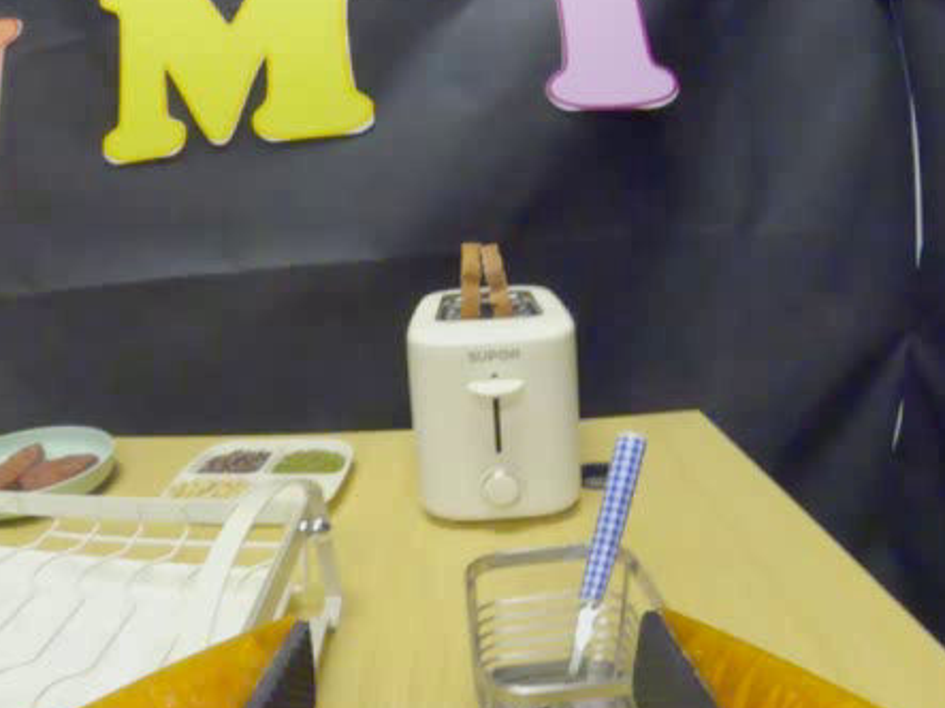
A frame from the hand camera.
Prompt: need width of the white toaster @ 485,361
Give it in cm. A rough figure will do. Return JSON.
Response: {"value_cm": 12}

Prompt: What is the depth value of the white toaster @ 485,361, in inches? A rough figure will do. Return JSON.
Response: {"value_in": 19}

